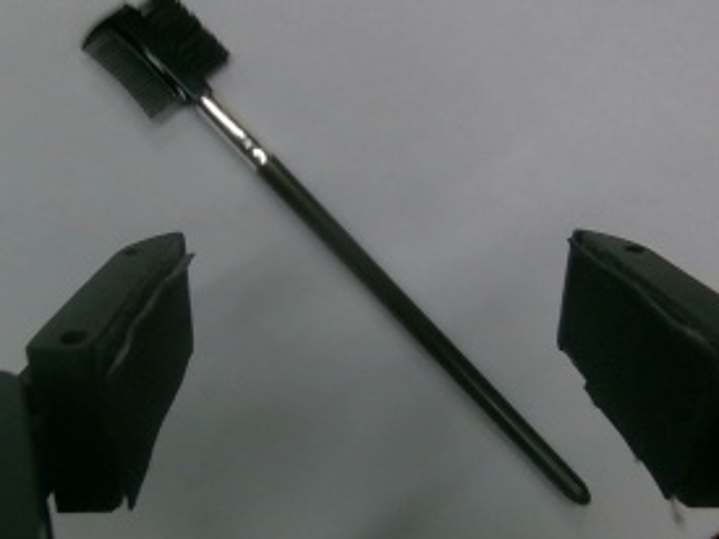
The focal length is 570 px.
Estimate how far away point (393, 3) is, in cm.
15.2
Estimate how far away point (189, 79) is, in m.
0.14
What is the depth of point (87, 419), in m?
0.07
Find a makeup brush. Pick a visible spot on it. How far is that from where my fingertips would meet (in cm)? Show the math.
Where the fingertips would meet: at (370, 271), depth ~ 11.4 cm
Makeup brush: at (150, 43), depth ~ 13.7 cm
Ahead = object depth - fingertip depth = 13.7 - 11.4 = 2.3 cm
Right of the fingertips ~ -5.1 cm
Down from the fingertips ~ -5.4 cm
Straight-line distance = sqrt(ahead**2 + right**2 + down**2) = sqrt(2.3**2 + (-5.1)**2 + (-5.4)**2) = 7.8 cm
